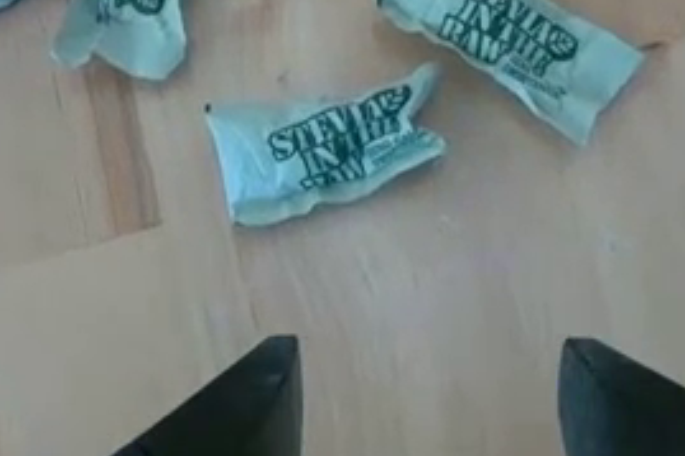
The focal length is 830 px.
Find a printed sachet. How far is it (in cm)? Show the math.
Location: (324, 146)
Opposite edges: (221, 169), (426, 129)
Apparent span = sqrt((426 - 221)**2 + (169 - 129)**2) = 209 px
True span ~ 4.4 cm
Depth = focal length * true span / apparent span = 830 * 4.4 / 209 = 17.5 cm
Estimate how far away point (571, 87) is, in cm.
18.1
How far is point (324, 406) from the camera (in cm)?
17.2
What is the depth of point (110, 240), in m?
0.179
